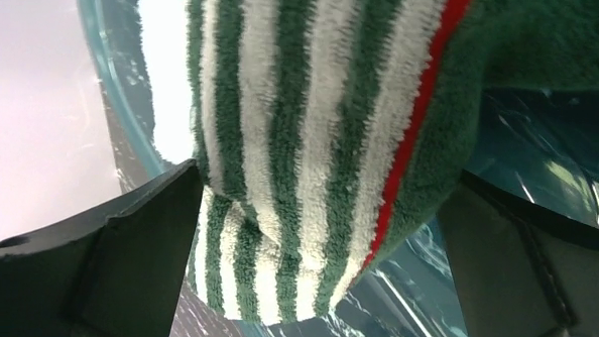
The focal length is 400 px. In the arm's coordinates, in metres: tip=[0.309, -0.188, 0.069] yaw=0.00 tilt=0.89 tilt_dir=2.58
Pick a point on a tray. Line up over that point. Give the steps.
Tray: pixel (560, 161)
Going straight down, the gripper lands at: (404, 119)
Offset right in the picture ≈ 0.067 m
Offset up in the picture ≈ 0.007 m, after correcting for the viewing angle (in raw pixels, the point is below the landing spot)
Picture right, in the arm's axes = (cos(yaw), sin(yaw)) = (cos(0.00), sin(0.00)) = (1.000, 0.000)
Picture up, in the arm's axes = (-sin(yaw), cos(yaw)) = (0.000, 1.000)
Move = offset right × picture right + offset up × picture up = 0.067 × (1.000, 0.000) + 0.007 × (0.000, 1.000) = (0.067, 0.007) m
Goal = tip + move = (0.309, -0.188) + (0.067, 0.007) = (0.376, -0.181) m
Distance to move = √(0.067² + 0.007²) = 0.067 m
Lined up before moving (within 0.02 m)? 0.067 ≥ 0.02, so no
